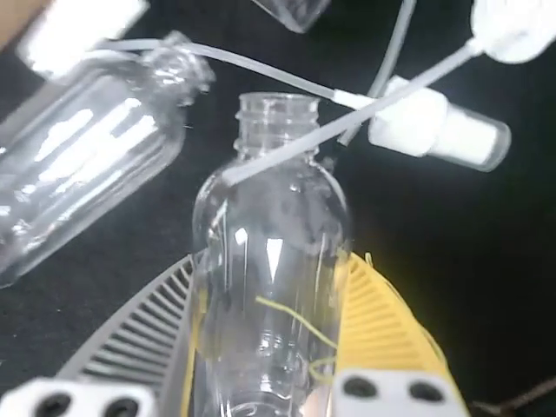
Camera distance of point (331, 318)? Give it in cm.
~12.8 centimetres

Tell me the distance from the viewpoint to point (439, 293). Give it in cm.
~16.4 centimetres

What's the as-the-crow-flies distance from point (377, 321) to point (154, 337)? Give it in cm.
~6.7 centimetres

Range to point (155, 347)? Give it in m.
~0.113 metres

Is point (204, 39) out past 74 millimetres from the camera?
yes

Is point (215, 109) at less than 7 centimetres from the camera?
no

